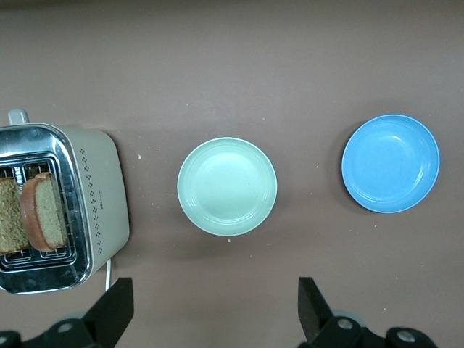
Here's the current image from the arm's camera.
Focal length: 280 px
The breadth of the blue plate @ x=390, y=163 is about 197mm.
Judging by eye, the blue plate @ x=390, y=163 is 573mm from the camera.
